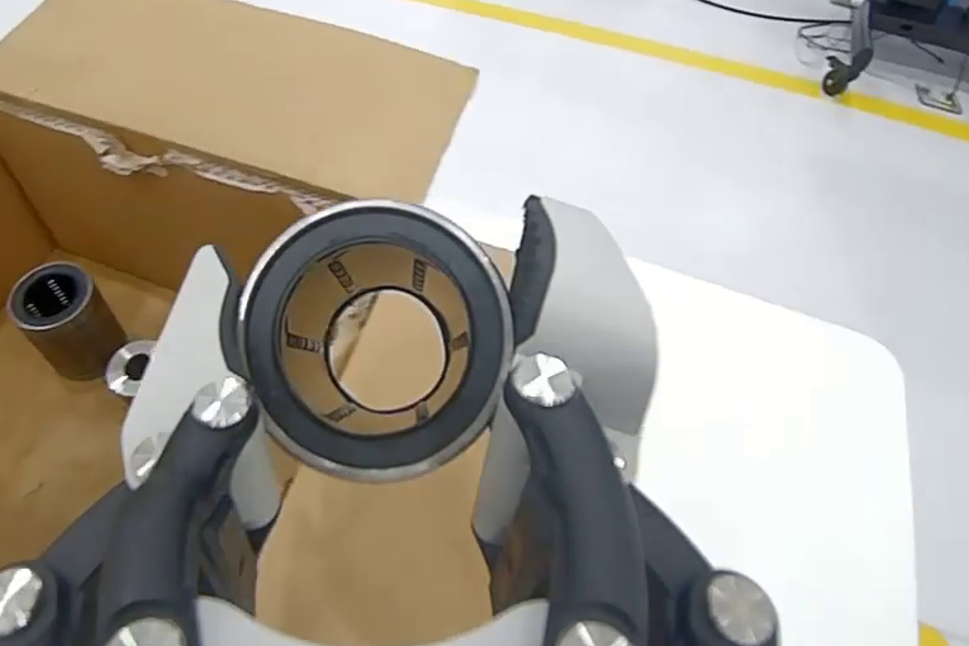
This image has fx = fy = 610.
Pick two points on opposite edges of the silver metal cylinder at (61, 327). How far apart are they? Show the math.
Real span ≈ 4.8 cm
Endpoints: (36, 349), (100, 295)
Span in pixels = √((100 − 36)² + (349 − 295)²) = 84 px
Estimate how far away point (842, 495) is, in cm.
37.1
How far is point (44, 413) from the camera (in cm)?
39.2
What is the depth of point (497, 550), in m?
0.090
